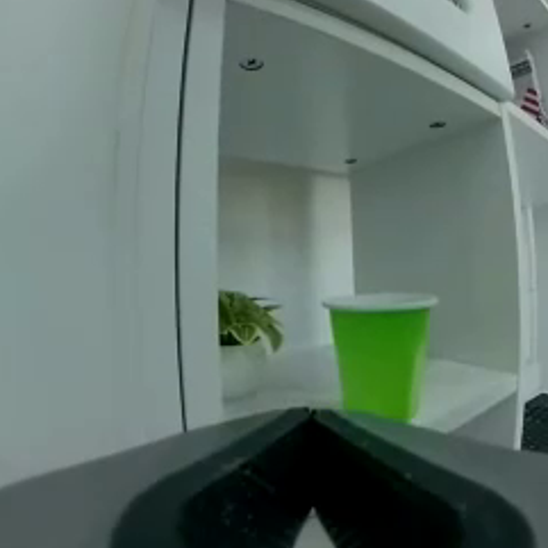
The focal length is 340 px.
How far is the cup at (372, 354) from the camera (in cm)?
19.8
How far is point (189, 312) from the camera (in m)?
0.12
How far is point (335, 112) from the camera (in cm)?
26.9
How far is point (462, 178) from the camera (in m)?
0.31
